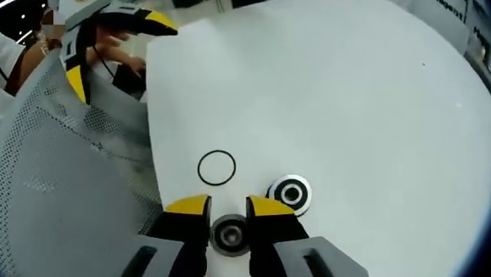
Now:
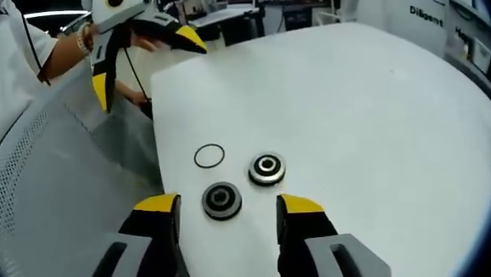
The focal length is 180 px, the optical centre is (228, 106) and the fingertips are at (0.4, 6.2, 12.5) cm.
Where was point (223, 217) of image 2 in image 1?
[234, 257]
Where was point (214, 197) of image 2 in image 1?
[224, 236]
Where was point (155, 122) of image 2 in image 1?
[149, 118]
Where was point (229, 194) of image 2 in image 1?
[242, 232]
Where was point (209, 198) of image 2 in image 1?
[218, 236]
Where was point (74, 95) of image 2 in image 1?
[48, 94]
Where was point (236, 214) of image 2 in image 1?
[247, 252]
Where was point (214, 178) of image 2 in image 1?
[223, 201]
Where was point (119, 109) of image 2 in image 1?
[102, 97]
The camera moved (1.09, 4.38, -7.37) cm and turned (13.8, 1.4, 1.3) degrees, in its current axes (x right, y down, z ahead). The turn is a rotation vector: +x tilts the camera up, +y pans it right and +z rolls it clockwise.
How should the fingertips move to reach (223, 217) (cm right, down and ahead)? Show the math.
In image 1: (234, 257)
Lens distortion: too large to triangulate
Depth ≈ 15.6 cm
Right of the camera ≈ -0.5 cm
Down from the camera ≈ 11.1 cm
From the fingertips = (right, down, depth) − fingertips = (-0.5, 11.1, 15.6) − (0.4, 6.2, 12.5) = (-0.9, 4.9, 3.1) cm
If I closed now, would that point be between the fingertips? no
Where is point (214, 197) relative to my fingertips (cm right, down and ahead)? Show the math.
In image 1: (224, 236)
Lens distortion: too large to triangulate
Depth ≈ 16.9 cm
Right of the camera ≈ -1.4 cm
Down from the camera ≈ 9.4 cm
From the fingertips = (right, down, depth) − fingertips = (-1.4, 9.4, 16.9) − (0.4, 6.2, 12.5) = (-1.8, 3.2, 4.4) cm
If I closed now, would that point be between the fingertips? no
